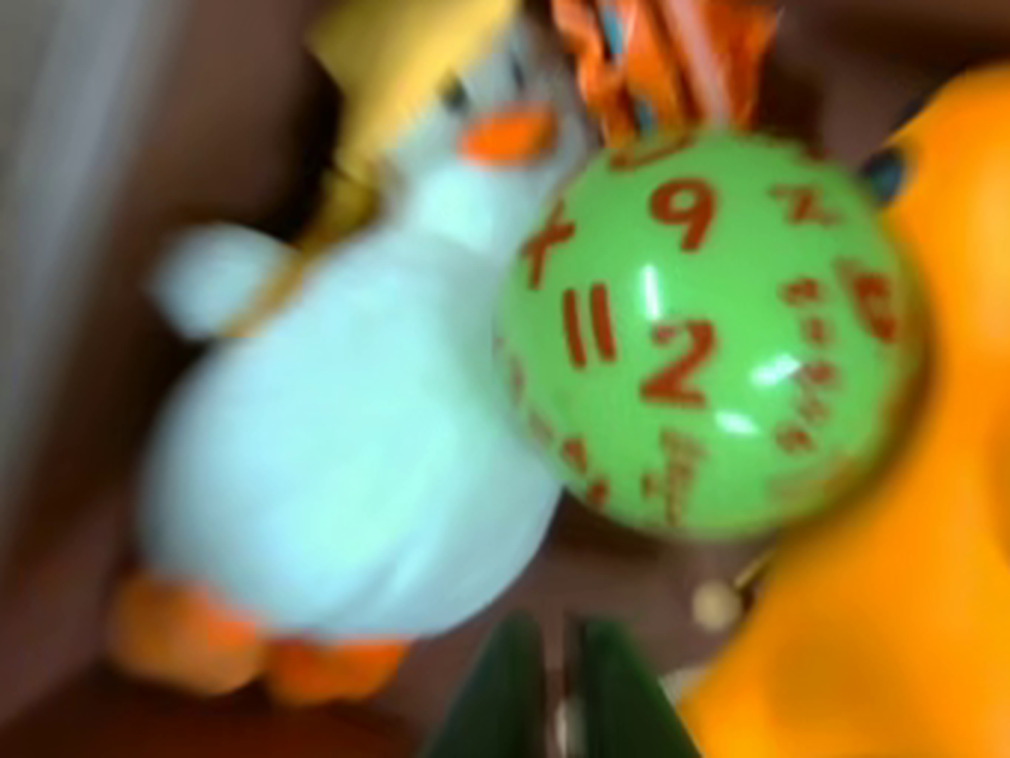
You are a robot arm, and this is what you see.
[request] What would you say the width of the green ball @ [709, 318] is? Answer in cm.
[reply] 5.9 centimeters
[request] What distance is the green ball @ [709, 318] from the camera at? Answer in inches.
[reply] 4.9 inches
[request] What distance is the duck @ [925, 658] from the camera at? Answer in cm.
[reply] 14.4 centimeters
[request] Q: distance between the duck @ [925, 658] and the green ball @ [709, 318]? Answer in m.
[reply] 0.065 meters
